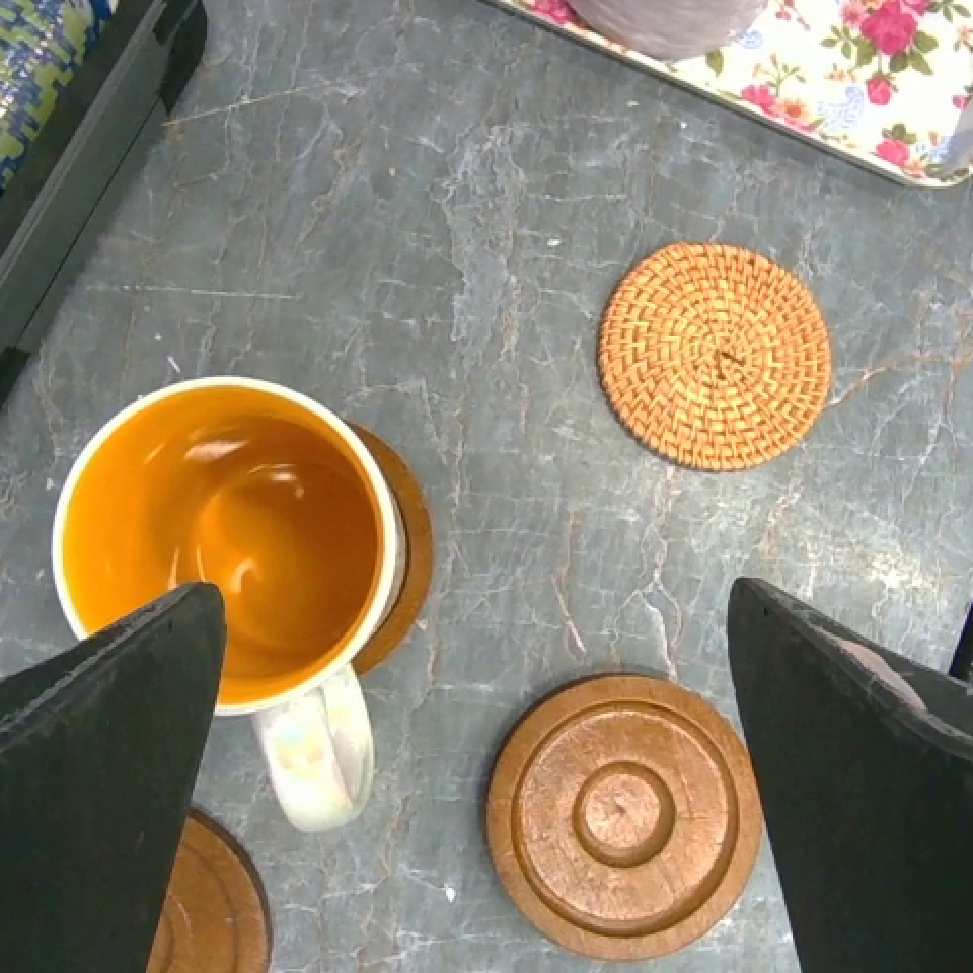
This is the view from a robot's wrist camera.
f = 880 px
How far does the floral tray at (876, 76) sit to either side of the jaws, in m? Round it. Just about 0.18 m right.
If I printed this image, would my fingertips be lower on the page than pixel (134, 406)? Yes.
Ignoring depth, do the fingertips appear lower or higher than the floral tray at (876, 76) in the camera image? In the camera image, the fingertips appear lower than the floral tray at (876, 76).
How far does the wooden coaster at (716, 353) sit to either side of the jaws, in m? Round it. Just about 0.10 m right.
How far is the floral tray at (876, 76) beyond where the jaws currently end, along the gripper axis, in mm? Roughly 307 mm.
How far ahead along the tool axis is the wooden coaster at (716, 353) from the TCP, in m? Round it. The wooden coaster at (716, 353): 0.20 m.
